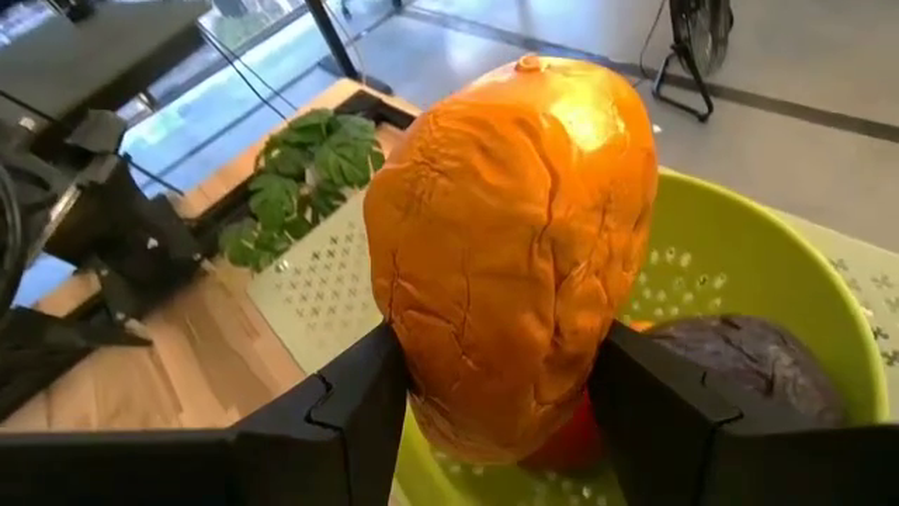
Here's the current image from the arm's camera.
the orange oval fruit depth value: 7.5 centimetres
width across the orange oval fruit: 5.3 centimetres
distance the green bowl @ (x=766, y=260) to the orange oval fruit @ (x=513, y=267): 12.6 centimetres
the orange oval fruit long side: 8.4 centimetres
camera depth of the green bowl: 15.5 centimetres
